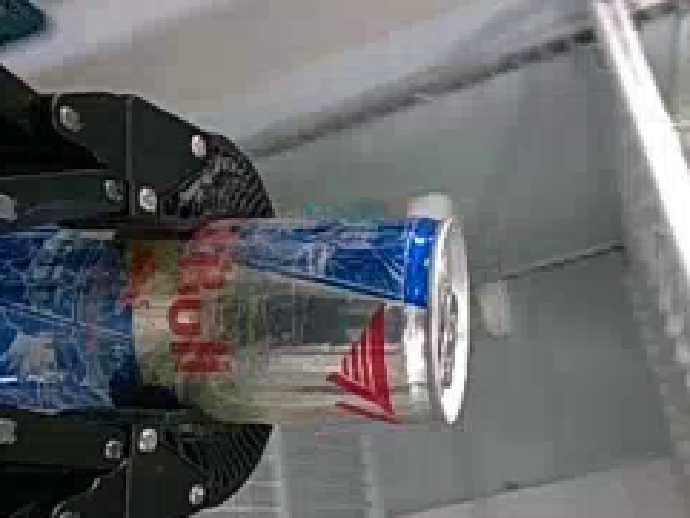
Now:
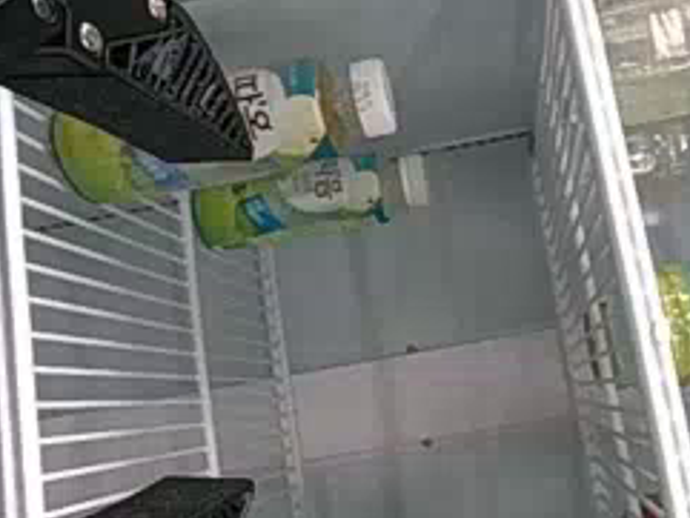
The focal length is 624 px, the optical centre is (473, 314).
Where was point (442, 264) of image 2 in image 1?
[539, 391]
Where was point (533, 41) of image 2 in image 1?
[611, 154]
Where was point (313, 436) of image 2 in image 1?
out of view
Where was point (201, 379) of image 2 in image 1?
out of view
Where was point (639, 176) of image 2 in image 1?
out of view
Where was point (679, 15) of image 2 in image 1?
out of view
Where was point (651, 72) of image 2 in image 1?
out of view
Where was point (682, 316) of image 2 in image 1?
out of view
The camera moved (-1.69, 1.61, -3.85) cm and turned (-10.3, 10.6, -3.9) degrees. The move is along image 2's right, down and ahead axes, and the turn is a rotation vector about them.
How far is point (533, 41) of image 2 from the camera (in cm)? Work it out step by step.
Match in image 1: (611, 154)
Lens distortion: small
Without the rotation = (611, 154) rotated by (10.3, -10.6, 3.9) degrees = (513, 40)
Disparity in x = 513 - 533 = -20 px
Pixels from centre = 513 - 473 = 40 px
Depth = (focal length * move right - pixels from centre * move ahead) / disparity = (624 * (-1.69) - 40 * (-3.85)) / (-20) = (-1054.56 - (-154)) / (-20) = -900.56 / (-20) = 45.0 cm
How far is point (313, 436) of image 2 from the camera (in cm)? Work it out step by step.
Match in image 1: out of view, so can't triangulate
Estimated depth: about 60.2 cm
